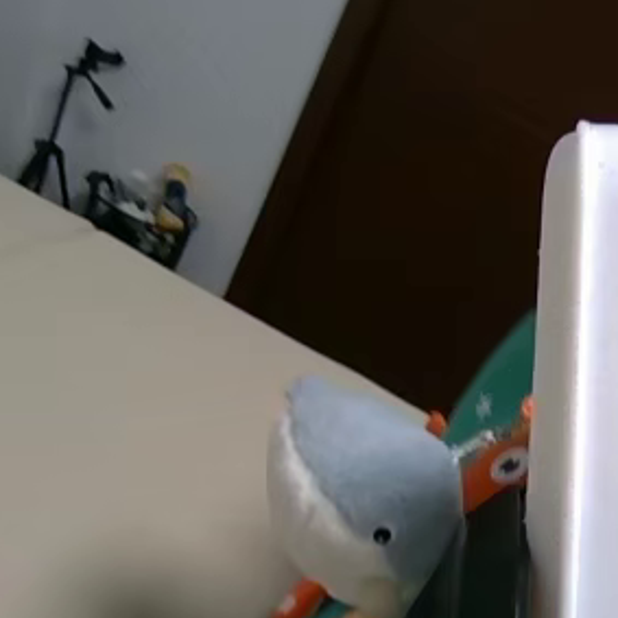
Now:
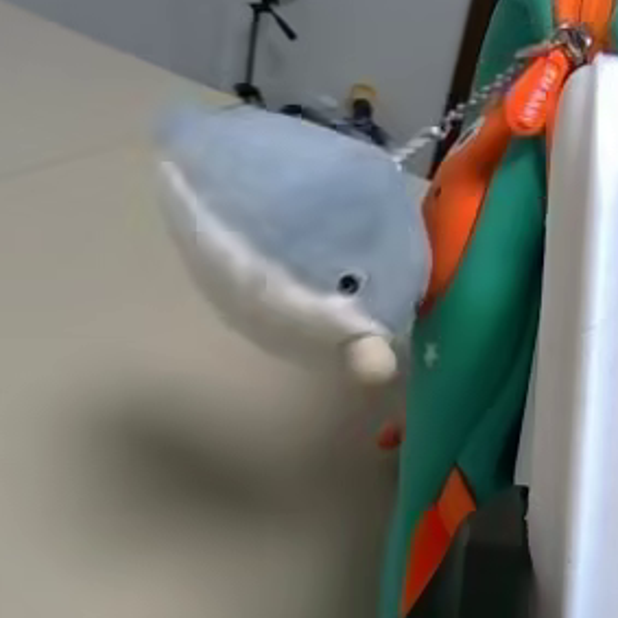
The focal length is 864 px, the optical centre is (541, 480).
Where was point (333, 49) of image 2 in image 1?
[152, 126]
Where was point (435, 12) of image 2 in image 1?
[266, 114]
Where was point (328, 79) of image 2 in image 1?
[142, 155]
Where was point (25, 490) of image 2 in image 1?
out of view
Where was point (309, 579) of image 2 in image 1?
out of view
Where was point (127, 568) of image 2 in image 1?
out of view
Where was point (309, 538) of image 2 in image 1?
out of view
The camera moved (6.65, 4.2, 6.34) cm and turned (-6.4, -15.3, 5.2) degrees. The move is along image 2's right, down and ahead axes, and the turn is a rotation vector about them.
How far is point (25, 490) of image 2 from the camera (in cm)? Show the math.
Same point in image 1: out of view, so can't triangulate
Estimated depth ≈ 37.0 cm
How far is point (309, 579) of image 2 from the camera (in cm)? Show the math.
Same point in image 1: out of view, so can't triangulate
Estimated depth ≈ 38.2 cm
